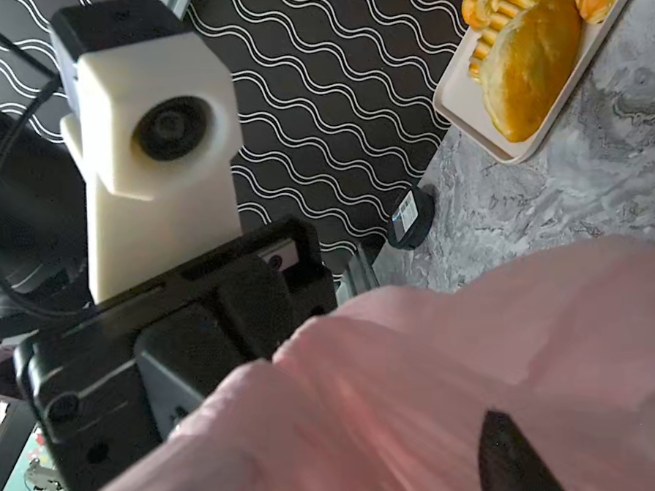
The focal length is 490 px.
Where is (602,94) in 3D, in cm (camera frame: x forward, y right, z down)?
(41.7, 25.2, -13.0)

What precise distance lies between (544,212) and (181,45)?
405mm

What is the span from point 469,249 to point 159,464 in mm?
487

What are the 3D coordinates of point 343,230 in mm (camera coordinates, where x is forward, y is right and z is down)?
(777, 26, -28)

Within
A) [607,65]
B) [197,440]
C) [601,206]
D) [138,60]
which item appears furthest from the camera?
[607,65]

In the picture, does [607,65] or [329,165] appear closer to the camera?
[607,65]

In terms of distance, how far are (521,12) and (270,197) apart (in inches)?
16.44

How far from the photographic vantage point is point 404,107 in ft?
2.293

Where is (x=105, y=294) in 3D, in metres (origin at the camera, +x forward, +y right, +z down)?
(0.170, -0.072, 0.013)

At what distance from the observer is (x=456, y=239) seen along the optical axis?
561 millimetres

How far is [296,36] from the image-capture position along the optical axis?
0.633m

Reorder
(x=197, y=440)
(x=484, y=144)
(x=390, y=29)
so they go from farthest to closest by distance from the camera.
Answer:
(x=390, y=29) > (x=484, y=144) > (x=197, y=440)

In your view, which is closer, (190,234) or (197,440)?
(197,440)

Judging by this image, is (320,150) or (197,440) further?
(320,150)

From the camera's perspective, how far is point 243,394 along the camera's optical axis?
96 millimetres

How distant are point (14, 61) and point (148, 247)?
56.9cm

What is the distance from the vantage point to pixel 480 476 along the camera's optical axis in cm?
10.2

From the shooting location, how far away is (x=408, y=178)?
0.752 m

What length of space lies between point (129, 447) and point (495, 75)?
44.6 centimetres

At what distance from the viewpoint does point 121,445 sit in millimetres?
165

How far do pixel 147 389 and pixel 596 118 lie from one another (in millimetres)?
419

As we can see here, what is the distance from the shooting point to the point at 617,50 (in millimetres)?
413

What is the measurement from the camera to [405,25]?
25.43 inches
